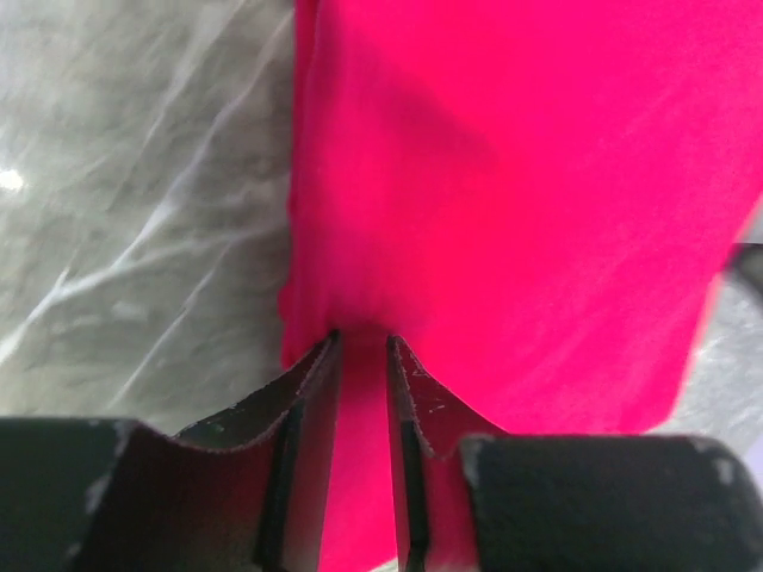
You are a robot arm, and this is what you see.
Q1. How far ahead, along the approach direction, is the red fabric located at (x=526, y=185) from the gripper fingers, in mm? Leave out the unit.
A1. 47

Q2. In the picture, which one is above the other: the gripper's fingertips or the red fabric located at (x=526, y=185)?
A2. the red fabric located at (x=526, y=185)

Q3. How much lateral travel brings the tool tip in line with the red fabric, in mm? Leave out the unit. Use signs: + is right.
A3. +55

